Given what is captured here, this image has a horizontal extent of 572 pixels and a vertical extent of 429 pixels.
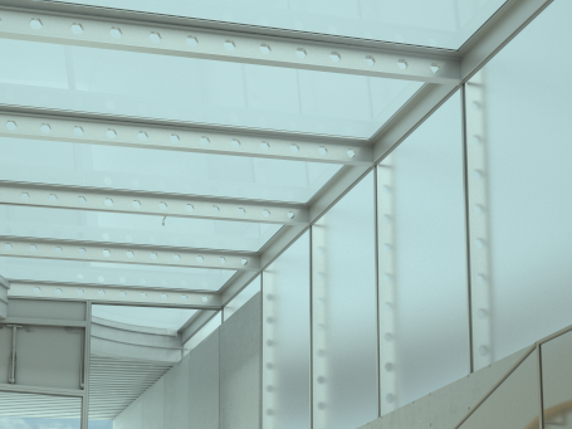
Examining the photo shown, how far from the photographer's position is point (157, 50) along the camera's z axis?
869cm

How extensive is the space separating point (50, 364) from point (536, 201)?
27.0 feet

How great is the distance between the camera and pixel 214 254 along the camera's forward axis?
13.9 m

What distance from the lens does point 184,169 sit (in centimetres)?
1142

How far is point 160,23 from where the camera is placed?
876 cm

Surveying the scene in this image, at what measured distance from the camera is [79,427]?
14.1 metres

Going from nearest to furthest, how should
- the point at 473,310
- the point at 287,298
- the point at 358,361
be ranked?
the point at 473,310
the point at 358,361
the point at 287,298

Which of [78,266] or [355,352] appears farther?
[78,266]

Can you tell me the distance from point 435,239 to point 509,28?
1.77m

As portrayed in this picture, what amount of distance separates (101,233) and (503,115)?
5.79m

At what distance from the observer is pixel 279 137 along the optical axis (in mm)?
10813

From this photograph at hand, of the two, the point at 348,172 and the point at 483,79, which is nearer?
the point at 483,79

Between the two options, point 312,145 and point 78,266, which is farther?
point 78,266

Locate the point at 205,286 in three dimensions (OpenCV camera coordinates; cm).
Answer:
(-113, 100, 1528)

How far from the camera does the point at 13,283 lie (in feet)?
47.8

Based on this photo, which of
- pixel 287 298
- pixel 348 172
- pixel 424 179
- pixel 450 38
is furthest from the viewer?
pixel 287 298

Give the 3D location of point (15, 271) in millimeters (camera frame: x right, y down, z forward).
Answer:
(-3571, 726, 14196)

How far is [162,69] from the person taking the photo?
947 centimetres

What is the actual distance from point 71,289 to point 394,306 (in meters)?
6.14

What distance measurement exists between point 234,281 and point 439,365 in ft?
20.6

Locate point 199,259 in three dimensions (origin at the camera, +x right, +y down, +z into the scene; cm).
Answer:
(-113, 59, 1419)

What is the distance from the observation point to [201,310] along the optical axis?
1542 cm

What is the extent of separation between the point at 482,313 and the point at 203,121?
3363 mm
